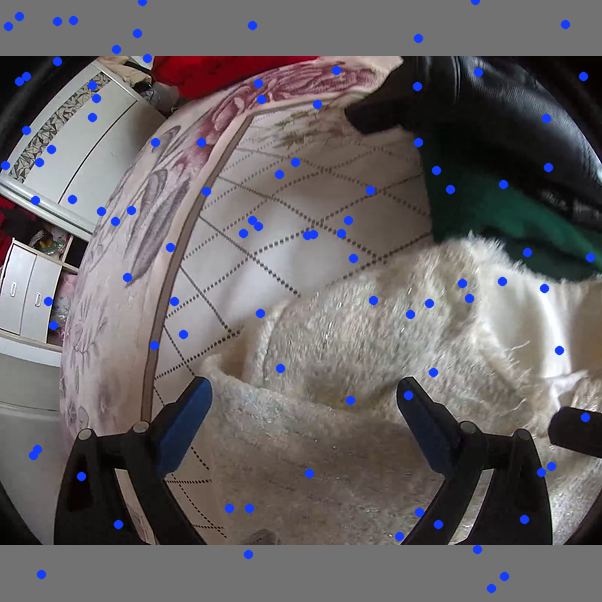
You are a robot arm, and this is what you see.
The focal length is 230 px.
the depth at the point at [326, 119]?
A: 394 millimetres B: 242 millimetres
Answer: B: 242 millimetres
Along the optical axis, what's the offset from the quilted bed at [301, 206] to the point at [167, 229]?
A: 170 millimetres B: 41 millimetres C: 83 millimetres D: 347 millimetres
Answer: C: 83 millimetres
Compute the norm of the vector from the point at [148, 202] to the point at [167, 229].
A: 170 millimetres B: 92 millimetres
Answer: A: 170 millimetres
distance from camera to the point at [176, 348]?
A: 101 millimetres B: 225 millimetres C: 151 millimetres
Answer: B: 225 millimetres
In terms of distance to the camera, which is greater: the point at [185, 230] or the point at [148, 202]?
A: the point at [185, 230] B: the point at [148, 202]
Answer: B: the point at [148, 202]
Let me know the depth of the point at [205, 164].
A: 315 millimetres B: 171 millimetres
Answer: A: 315 millimetres
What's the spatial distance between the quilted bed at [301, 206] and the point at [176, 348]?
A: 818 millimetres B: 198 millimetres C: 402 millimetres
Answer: B: 198 millimetres
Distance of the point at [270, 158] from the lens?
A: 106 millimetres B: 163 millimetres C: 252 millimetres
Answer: C: 252 millimetres
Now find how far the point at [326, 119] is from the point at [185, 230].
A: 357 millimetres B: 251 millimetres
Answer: B: 251 millimetres
